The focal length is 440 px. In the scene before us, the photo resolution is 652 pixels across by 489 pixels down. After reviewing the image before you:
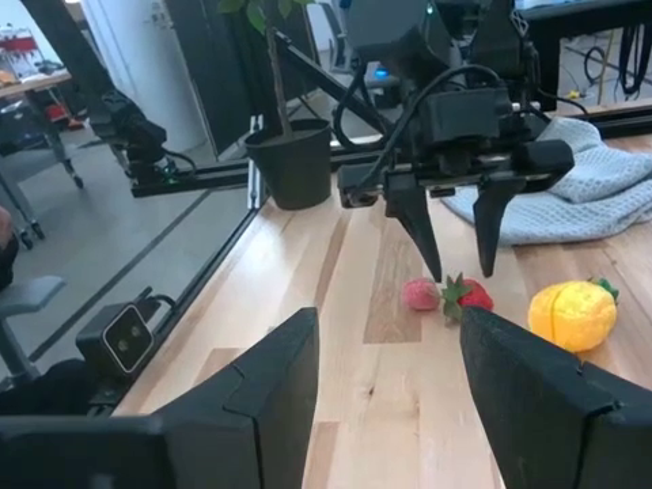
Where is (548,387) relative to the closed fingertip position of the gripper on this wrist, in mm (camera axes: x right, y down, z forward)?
(18, 3, -42)

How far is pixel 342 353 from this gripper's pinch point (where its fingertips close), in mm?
244

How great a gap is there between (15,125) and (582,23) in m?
3.94

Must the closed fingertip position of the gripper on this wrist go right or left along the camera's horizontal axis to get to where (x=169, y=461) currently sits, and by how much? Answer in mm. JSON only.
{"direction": "left", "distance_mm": 29}

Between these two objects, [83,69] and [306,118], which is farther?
[83,69]

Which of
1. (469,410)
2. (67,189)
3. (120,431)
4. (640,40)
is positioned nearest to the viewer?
(120,431)

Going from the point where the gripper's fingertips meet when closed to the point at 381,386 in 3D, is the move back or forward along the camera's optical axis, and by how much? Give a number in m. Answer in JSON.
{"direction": "forward", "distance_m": 0.198}

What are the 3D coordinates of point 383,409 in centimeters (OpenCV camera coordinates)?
(3.9, 10.9, 29.0)

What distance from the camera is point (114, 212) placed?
346.2 cm

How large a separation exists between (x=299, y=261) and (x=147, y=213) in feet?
10.12

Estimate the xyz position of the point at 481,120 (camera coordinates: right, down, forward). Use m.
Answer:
(0.105, -0.084, 0.293)

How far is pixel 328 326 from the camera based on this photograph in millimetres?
378

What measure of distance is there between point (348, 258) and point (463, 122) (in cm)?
21.2

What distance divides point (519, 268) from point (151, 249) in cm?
265.3

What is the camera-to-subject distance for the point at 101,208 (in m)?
3.63

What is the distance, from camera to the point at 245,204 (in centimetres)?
68.1

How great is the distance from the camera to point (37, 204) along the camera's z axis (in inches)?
157.73

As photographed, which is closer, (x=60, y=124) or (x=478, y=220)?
(x=478, y=220)

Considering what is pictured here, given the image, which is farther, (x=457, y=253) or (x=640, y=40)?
(x=640, y=40)

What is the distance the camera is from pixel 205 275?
1.638 feet

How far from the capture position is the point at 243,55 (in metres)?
0.60

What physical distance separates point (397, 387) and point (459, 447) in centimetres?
6.1

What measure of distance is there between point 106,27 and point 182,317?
150.62 inches

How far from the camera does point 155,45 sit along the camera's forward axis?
11.909ft

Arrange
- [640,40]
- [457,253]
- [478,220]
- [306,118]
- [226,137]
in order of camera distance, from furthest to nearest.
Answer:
[226,137] > [640,40] > [306,118] > [457,253] > [478,220]

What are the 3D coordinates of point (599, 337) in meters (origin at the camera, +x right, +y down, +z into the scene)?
(0.175, 0.060, 0.272)

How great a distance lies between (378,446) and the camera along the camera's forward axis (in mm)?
266
